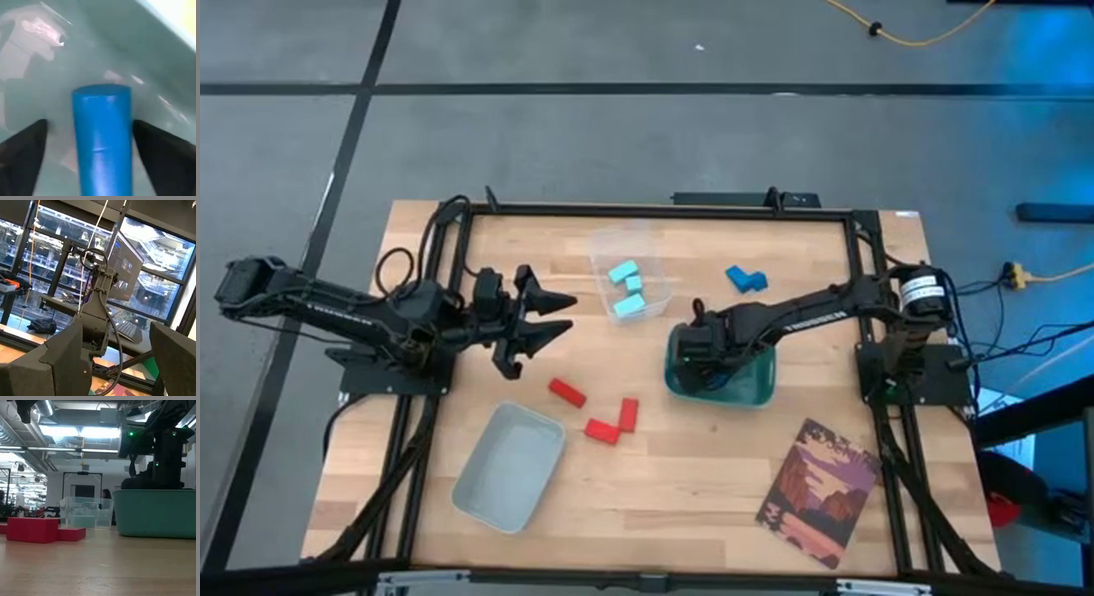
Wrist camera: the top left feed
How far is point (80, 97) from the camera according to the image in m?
0.09

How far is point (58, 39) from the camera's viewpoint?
96 mm

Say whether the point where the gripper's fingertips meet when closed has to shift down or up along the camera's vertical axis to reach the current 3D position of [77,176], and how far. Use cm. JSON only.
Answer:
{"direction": "down", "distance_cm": 3.6}

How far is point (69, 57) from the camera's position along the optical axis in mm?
99

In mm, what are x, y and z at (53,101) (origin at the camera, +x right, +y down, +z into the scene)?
(-27, 2, 102)

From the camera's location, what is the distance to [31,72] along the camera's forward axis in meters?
0.10

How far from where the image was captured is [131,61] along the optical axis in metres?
0.10

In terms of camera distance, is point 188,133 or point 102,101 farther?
point 188,133

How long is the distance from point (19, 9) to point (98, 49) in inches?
1.97

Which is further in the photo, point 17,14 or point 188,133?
point 188,133

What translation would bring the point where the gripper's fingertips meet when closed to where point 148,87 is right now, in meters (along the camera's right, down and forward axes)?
(0.034, -0.024, 0.000)

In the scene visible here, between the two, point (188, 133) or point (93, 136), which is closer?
point (93, 136)

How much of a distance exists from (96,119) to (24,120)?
4.6 cm

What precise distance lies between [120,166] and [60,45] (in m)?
0.08

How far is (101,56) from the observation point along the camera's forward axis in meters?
0.10

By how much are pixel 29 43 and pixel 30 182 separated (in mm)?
72

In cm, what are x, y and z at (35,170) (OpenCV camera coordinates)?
(-2.9, 3.4, 7.8)

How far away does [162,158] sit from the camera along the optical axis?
80 mm

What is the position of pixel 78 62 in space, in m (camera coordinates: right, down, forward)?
(-0.011, -0.021, 0.100)

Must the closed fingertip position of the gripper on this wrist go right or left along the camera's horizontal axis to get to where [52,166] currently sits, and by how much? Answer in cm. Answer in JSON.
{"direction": "left", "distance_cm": 2.7}

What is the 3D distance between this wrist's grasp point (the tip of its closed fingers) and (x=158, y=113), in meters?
0.04

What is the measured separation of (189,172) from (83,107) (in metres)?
0.05

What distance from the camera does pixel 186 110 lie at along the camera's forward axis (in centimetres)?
11.5

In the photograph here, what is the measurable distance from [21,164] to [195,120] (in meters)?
0.11

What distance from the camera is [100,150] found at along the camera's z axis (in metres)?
0.10
